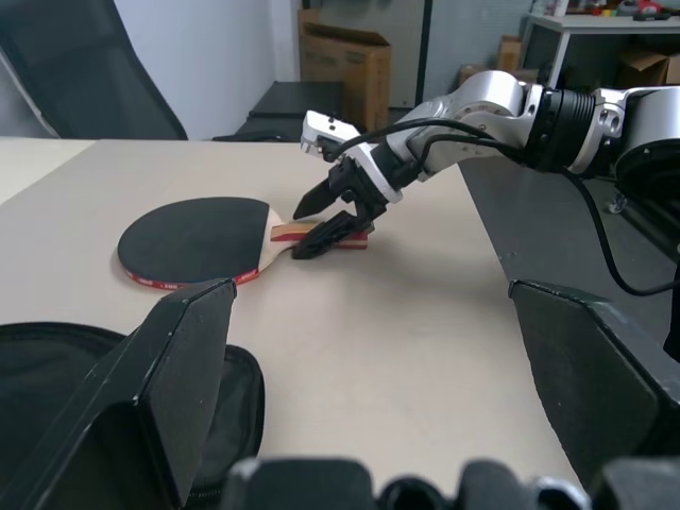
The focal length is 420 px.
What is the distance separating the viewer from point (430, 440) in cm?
25.6

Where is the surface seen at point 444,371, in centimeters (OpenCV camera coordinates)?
(7.5, 8.0, 29.8)

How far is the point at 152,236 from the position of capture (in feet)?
1.409

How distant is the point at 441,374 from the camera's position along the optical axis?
29.7 cm

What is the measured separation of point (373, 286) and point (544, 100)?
0.201 meters

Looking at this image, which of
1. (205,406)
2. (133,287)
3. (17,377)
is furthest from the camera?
(133,287)

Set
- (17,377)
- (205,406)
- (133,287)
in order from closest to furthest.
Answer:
(205,406)
(17,377)
(133,287)

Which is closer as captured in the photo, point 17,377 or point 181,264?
point 17,377

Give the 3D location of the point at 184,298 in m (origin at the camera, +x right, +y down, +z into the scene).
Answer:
(-0.029, 0.007, 0.079)

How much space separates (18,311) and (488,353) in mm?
377

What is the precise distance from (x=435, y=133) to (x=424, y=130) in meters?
0.010

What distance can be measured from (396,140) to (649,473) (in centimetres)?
34.7

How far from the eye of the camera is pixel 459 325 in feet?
1.102

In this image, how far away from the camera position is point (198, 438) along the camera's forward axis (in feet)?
0.247

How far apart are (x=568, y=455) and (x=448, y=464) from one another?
18.6 cm

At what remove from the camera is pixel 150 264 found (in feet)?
1.280

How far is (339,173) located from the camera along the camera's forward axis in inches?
15.76

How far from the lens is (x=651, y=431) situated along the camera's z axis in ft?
0.197

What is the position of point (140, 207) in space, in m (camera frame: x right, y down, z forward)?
(-0.232, -0.061, 0.487)

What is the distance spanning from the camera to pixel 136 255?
40.2 centimetres

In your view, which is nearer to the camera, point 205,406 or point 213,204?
point 205,406

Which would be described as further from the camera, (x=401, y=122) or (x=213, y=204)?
(x=213, y=204)
